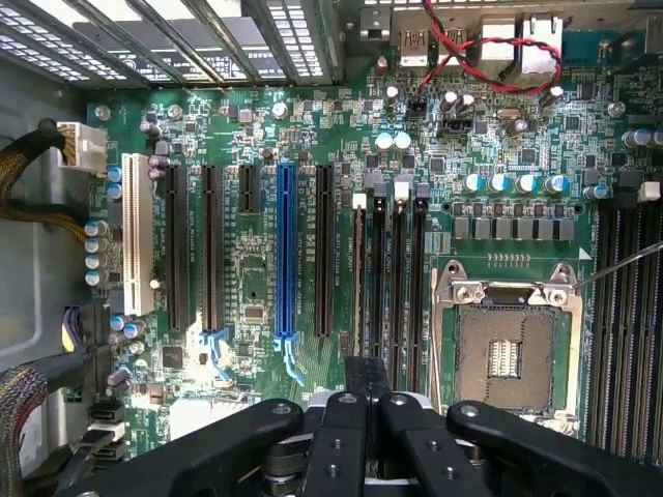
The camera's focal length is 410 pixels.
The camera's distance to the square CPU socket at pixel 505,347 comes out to 21 cm.
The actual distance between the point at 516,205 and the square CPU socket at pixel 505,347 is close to 7 cm.
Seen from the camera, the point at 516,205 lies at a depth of 21 cm.
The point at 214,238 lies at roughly 22 cm from the camera.
